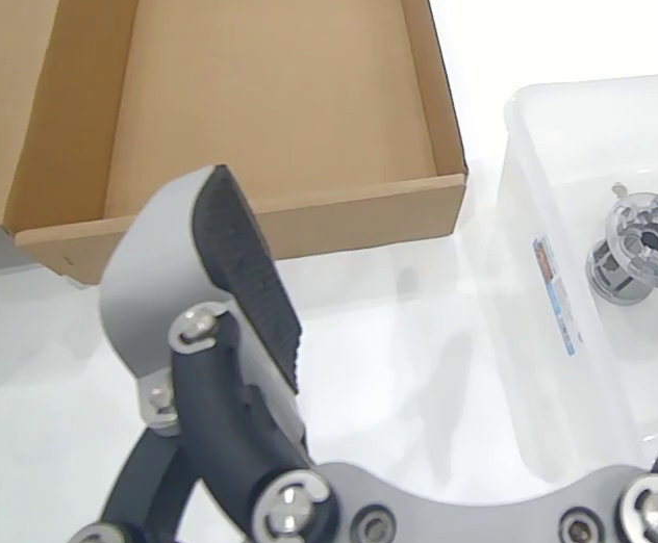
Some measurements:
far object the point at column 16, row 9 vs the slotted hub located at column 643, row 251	the point at column 16, row 9
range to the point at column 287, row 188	33.2 centimeters
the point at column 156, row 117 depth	35.8 centimeters
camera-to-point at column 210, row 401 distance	8.4 centimeters
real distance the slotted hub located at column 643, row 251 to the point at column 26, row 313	35.0 centimeters
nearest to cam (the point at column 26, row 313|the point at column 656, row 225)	the point at column 656, row 225
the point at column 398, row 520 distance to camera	6.8 centimeters
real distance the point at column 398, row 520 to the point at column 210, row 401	3.3 centimeters
